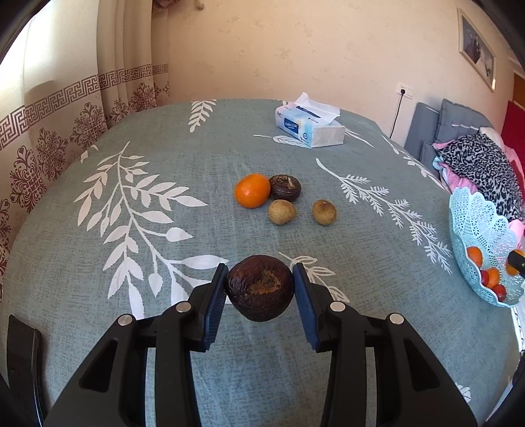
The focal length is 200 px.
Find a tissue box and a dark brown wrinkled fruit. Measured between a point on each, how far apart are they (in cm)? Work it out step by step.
Tissue box: pixel (310, 126), depth ≈ 32.0 cm
Dark brown wrinkled fruit: pixel (260, 290), depth ≈ 10.1 cm
Gap in the image plane ≈ 21.4 cm
Depth gap = 32.0 - 10.1 = 21.9 cm
Total distance = sqrt(gap in the image plane^2 + depth gap^2) = sqrt(21.4^2 + 21.9^2) = 30.6 cm
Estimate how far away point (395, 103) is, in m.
1.031
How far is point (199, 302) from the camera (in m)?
0.080
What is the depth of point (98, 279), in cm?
14.1
